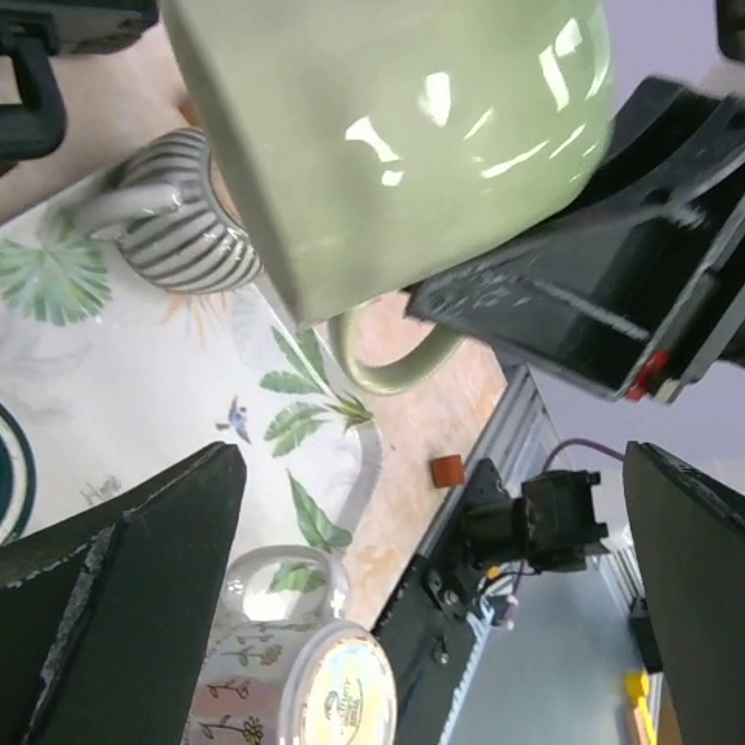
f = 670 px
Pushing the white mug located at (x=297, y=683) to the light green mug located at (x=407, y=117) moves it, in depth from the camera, closer
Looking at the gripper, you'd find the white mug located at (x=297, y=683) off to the left in this shot.
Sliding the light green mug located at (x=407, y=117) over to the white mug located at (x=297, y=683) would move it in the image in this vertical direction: down.
